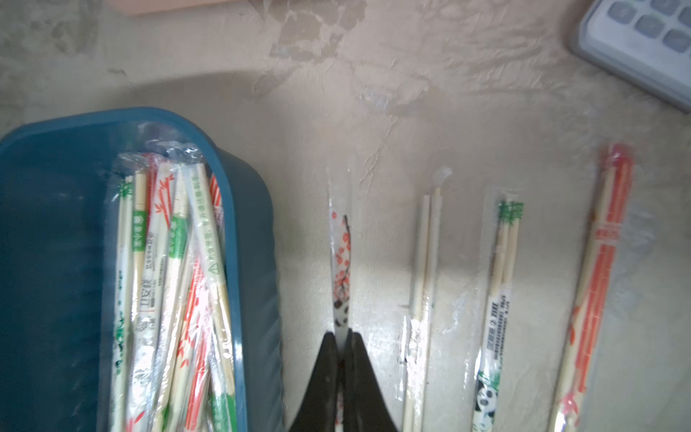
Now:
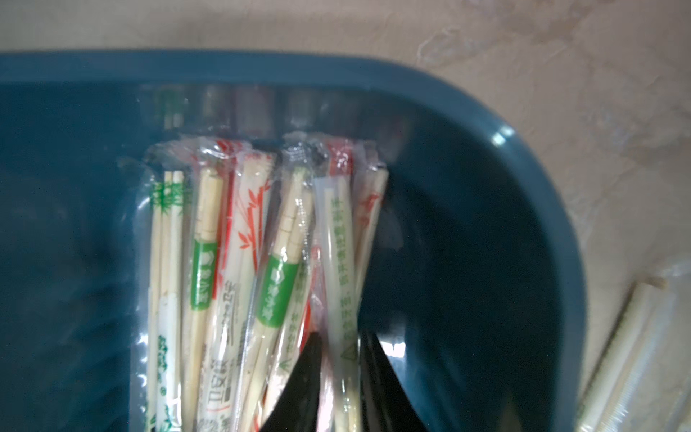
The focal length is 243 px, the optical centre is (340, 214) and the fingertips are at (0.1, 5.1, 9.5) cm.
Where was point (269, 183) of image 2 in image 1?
[172, 175]
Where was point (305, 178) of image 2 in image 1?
[181, 168]
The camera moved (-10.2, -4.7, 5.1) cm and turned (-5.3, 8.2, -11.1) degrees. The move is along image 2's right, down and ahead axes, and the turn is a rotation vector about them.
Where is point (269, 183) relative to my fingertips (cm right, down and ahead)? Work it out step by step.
In image 1: (172, 175)
Lens distortion: small
Corrected for the turn = (172, 175) rotated by (5.3, -8.2, 11.1) degrees = (124, 105)
Parallax in x = 124 - 269 = -145 px
Pixels from centre = 124 - 340 = -216 px
Depth = (focal length · move right - pixels from centre · move ahead) / parallax = (243 · (-10.2) - (-216) · 5.1) / (-145) = (-2478.6 - (-1101.6)) / (-145) = -1377 / (-145) = 9.5 cm
Right of the camera = (x - centre x) · depth / focal length = (269 - 340) · 9.5 / 243 = -2.8 cm
Down from the camera = (y - centre y) · depth / focal length = (183 - 214) · 9.5 / 243 = -1.2 cm
Offset = (right, down, depth) - fingertips = (-2.8, -1.2, 9.5) - (0.1, 5.1, 9.5) = (-2.9, -6.3, 0.0) cm
Between the fingers? no
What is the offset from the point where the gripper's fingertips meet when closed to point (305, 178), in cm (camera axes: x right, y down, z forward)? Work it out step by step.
In image 1: (181, 168)
Lens distortion: small
Corrected for the turn = (181, 168) rotated by (5.3, -8.2, 11.1) degrees = (137, 99)
Parallax in x = 137 - 305 = -168 px
Pixels from centre = 137 - 340 = -203 px
Depth = (focal length · move right - pixels from centre · move ahead) / parallax = (243 · (-10.2) - (-203) · 5.1) / (-168) = (-2478.6 - (-1035.3)) / (-168) = -1443.3 / (-168) = 8.6 cm
Right of the camera = (x - centre x) · depth / focal length = (305 - 340) · 8.6 / 243 = -1.2 cm
Down from the camera = (y - centre y) · depth / focal length = (178 - 214) · 8.6 / 243 = -1.3 cm
Offset = (right, down, depth) - fingertips = (-1.2, -1.3, 8.6) - (0.1, 5.1, 9.5) = (-1.3, -6.4, -0.9) cm
Between the fingers? no
